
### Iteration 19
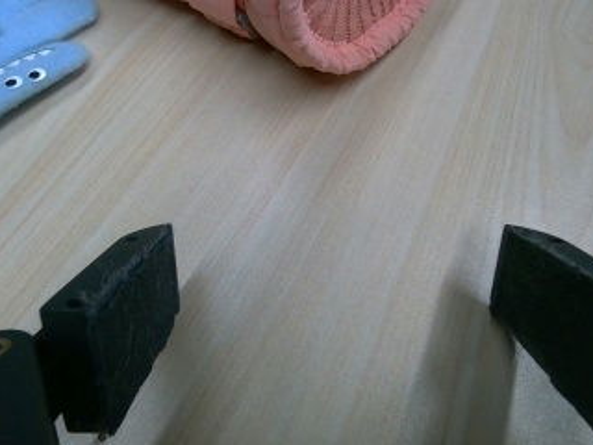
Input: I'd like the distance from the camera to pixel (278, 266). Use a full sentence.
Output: The estimated depth of pixel (278, 266) from the camera is 10.7 centimetres.
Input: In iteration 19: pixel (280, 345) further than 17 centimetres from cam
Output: No.

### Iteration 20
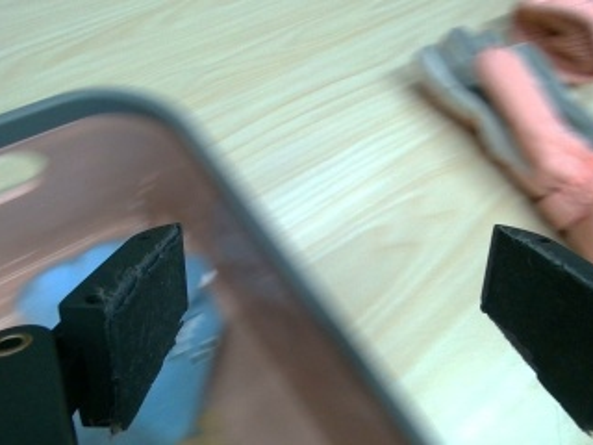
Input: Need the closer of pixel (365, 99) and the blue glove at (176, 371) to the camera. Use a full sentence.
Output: Of pixel (365, 99) and the blue glove at (176, 371), the one in front from the camera's view is the blue glove at (176, 371).
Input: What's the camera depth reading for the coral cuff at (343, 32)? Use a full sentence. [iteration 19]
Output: The depth of the coral cuff at (343, 32) is 12.1 centimetres.

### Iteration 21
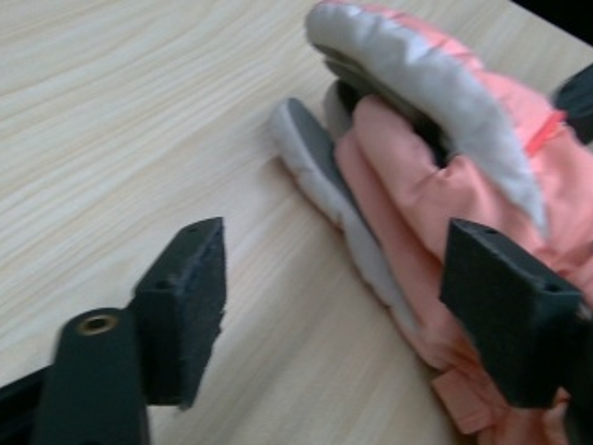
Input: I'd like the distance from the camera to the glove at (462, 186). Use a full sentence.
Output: From where the picture was taken, the glove at (462, 186) is about 13.1 centimetres away.
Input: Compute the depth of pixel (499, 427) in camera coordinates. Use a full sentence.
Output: Pixel (499, 427) appears at a camera distance of 13.8 centimetres.
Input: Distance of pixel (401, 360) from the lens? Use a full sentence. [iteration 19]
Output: From where the picture was taken, pixel (401, 360) is about 9.6 centimetres away.
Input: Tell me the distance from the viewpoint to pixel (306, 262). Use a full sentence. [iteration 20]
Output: The picture puts pixel (306, 262) at a depth of 23.2 centimetres.
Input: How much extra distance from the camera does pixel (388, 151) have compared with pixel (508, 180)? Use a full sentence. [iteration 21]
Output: The front-to-back separation from pixel (508, 180) back to pixel (388, 151) is 3.1 centimetres.
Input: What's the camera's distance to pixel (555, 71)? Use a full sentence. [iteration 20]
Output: Pixel (555, 71) sits 34.8 centimetres from the camera.
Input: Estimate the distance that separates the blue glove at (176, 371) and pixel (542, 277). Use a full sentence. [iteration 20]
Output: Measured point to point, the blue glove at (176, 371) and pixel (542, 277) are 16.7 centimetres apart.
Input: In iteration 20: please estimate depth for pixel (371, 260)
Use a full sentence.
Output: Relative to the camera, pixel (371, 260) sits at a depth of 23.9 centimetres.
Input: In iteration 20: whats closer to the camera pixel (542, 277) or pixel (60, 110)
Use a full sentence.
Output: Between pixel (542, 277) and pixel (60, 110), the one that comes first in depth is pixel (542, 277).
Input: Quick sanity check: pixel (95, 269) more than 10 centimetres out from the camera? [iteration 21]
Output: Yes.
